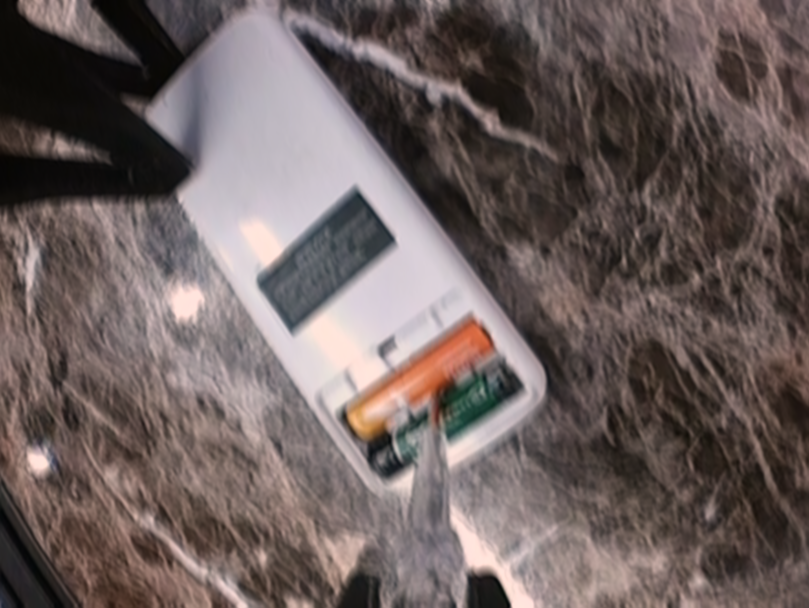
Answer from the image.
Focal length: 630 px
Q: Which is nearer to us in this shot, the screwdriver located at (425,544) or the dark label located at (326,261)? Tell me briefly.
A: the screwdriver
